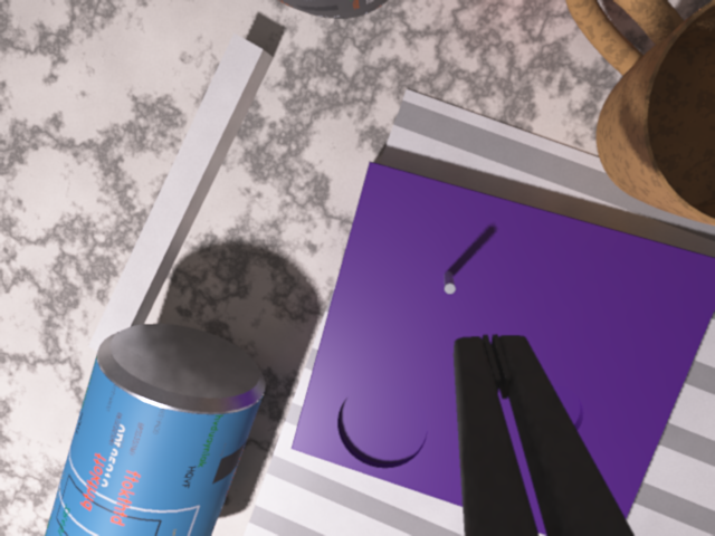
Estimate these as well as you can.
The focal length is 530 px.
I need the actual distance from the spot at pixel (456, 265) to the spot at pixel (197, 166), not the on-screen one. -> 12.8 cm
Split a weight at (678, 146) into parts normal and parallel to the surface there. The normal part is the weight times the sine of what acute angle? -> 90°
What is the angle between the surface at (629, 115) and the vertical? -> 2°
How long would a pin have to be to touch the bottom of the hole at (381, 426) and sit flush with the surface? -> 0.4 cm
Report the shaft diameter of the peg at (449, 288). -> 0.4 cm
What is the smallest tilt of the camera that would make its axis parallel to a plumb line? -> 12°
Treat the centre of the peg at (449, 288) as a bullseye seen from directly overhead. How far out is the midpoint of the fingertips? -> 0.8 cm
